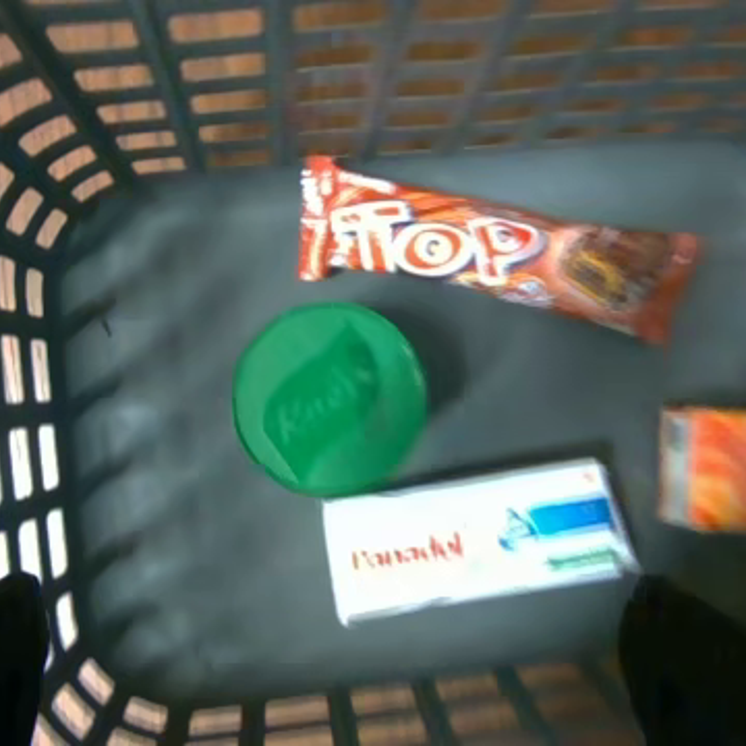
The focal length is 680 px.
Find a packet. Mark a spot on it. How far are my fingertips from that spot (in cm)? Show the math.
Where the fingertips would meet: at (330, 612), depth ≈ 9.5 cm
Packet: at (587, 270), depth ≈ 29.9 cm
Ahead = object depth - fingertip depth = 29.9 - 9.5 = 20.4 cm
Right of the fingertips ≈ 11.2 cm
Down from the fingertips ≈ -8.0 cm
Total distance = √(ahead² + right² + down²) = √(20.4² + 11.2² + (-8.0)²) = 24.6 cm
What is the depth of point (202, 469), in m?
0.302
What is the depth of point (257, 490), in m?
0.303
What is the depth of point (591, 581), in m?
0.308
